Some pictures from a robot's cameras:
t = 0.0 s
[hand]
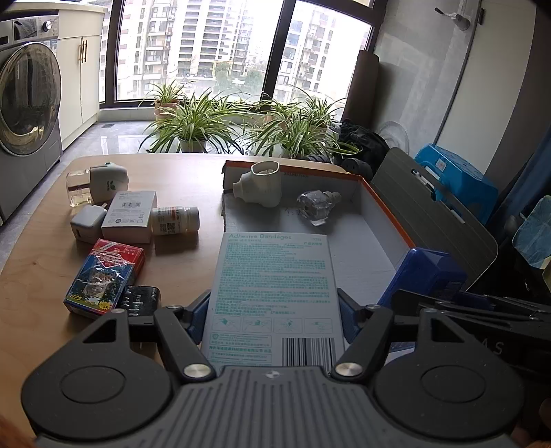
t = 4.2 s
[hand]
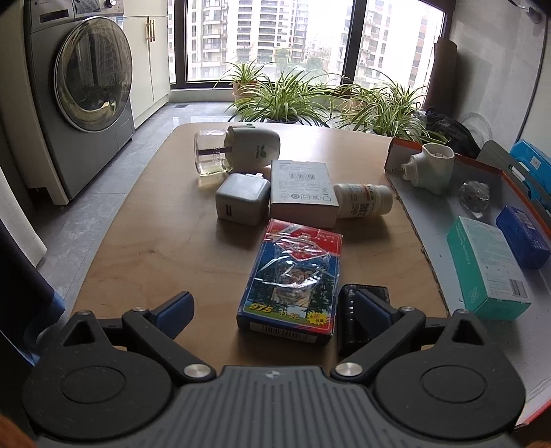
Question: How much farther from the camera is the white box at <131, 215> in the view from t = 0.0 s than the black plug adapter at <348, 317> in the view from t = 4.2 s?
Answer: 117 millimeters

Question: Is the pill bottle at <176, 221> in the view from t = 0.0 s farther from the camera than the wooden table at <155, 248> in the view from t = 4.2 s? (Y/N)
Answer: Y

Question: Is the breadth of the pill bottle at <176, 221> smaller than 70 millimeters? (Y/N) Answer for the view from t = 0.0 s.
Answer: Y

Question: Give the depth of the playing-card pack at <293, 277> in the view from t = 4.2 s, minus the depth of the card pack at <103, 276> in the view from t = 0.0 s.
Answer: -39 millimeters

